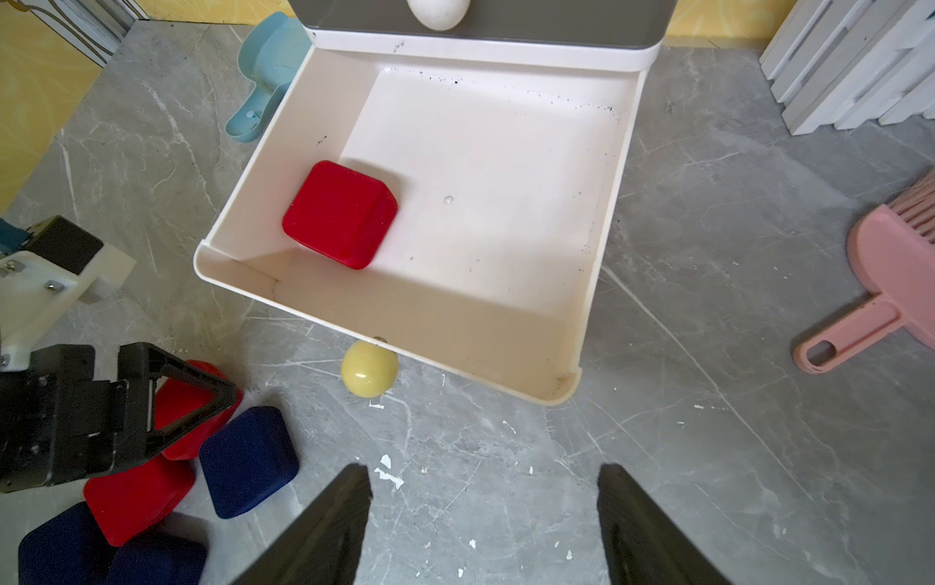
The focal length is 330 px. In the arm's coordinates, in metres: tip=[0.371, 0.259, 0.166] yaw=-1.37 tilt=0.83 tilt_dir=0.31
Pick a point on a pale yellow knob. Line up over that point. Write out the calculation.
Pale yellow knob: pixel (371, 364)
Spot straight below the gripper: (504, 449)
Offset right in the image ~ -0.061 m
Offset up in the image ~ 0.042 m
Image right, in the arm's axes = (cos(yaw), sin(yaw)) = (cos(-1.37), sin(-1.37)) = (0.199, -0.980)
Image up, in the arm's axes = (-sin(yaw), cos(yaw)) = (0.980, 0.199)
Move = offset right * image right + offset up * image up = -0.061 * (0.199, -0.980) + 0.042 * (0.980, 0.199) = (0.029, 0.068) m
Target = tip + move = (0.371, 0.259) + (0.029, 0.068) = (0.400, 0.327) m
Distance to move = sqrt(0.029**2 + 0.068**2) = 0.074 m
Lined up before moving (within 0.02 m)? 0.074 >= 0.02, so no
